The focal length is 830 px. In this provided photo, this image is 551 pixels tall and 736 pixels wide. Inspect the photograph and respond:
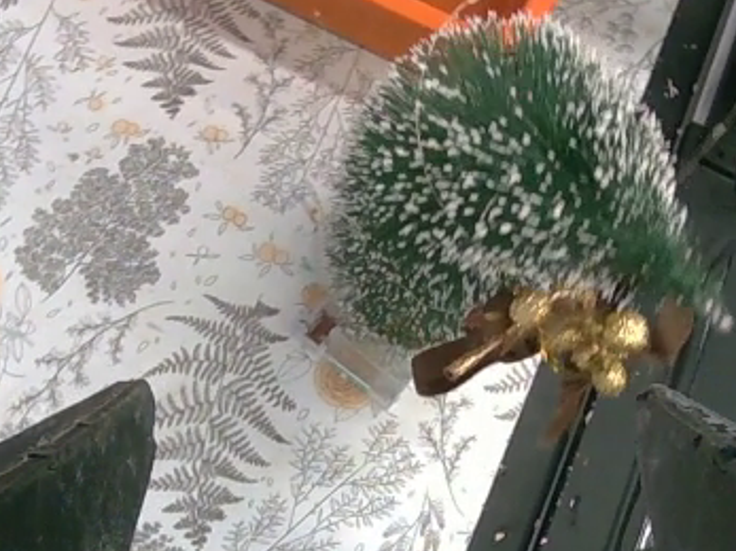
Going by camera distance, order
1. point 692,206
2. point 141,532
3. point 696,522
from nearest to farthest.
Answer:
point 696,522 → point 141,532 → point 692,206

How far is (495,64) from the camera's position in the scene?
0.229 meters

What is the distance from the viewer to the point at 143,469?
0.143 m

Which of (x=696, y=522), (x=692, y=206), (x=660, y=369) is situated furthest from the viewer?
(x=692, y=206)

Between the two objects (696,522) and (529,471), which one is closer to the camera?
(696,522)

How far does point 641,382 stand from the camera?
557 mm

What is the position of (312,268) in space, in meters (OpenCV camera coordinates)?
(-0.036, -0.005, 0.554)

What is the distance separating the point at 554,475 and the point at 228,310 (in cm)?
23.9

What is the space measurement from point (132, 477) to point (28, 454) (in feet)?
0.117

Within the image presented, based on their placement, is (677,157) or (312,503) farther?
(677,157)

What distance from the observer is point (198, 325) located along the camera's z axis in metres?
0.532

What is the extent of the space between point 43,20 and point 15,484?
1.836 ft

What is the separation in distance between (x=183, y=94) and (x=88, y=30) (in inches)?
3.22

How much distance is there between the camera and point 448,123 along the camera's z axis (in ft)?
0.748

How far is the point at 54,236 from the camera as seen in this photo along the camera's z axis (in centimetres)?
53.9

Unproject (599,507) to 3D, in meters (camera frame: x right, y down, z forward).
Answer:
(0.150, 0.151, 0.526)

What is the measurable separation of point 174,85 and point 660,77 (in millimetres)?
371

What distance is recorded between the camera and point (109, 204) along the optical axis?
550 millimetres

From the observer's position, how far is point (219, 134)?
0.576m

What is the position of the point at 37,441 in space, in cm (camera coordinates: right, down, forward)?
(-4.4, 2.2, 11.2)

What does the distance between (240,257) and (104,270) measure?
0.283ft

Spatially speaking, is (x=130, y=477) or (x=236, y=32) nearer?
(x=130, y=477)

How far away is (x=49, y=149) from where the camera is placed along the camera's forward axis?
55.7 cm
